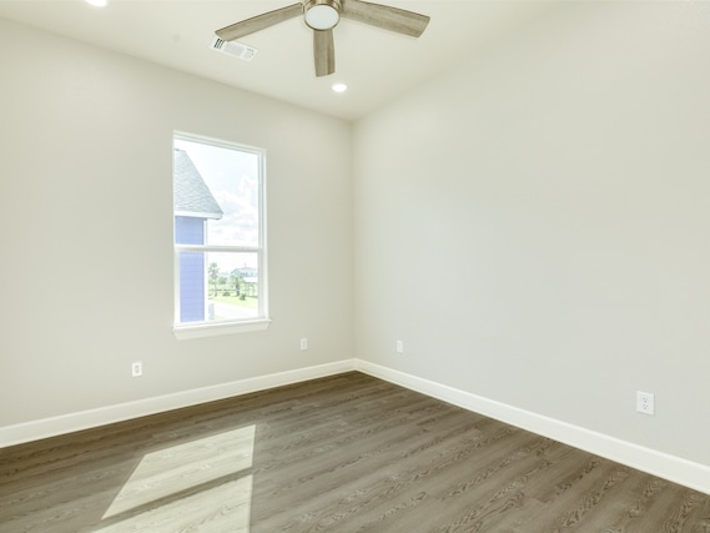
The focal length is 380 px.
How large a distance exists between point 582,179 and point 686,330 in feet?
3.52

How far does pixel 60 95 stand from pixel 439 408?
12.8 feet

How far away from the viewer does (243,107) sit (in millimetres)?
3728

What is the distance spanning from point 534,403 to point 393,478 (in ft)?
4.23

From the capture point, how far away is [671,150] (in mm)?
2233

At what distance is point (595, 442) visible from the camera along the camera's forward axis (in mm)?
2542

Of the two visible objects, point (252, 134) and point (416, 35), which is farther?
point (252, 134)

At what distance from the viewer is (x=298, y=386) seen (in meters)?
3.93

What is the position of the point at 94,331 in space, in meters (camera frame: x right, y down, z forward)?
(-2.04, 0.51, 2.91)

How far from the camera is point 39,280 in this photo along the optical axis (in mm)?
2694

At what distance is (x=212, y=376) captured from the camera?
3.52 metres

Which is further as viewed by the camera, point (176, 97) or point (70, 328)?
point (176, 97)

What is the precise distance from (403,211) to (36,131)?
310 cm

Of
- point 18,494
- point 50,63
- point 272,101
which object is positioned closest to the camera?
point 18,494

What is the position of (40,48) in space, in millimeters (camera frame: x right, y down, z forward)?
(-2299, -1595, 2708)

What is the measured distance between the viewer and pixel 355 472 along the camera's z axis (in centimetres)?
232

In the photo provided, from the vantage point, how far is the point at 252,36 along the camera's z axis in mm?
2888

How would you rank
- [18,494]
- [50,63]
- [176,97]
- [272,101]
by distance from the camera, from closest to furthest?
[18,494] < [50,63] < [176,97] < [272,101]

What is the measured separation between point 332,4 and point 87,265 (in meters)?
2.54

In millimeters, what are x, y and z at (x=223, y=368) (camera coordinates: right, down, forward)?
(-1246, 971, 3583)

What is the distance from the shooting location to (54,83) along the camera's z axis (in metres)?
2.76

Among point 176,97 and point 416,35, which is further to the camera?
point 176,97

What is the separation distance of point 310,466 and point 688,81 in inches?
122
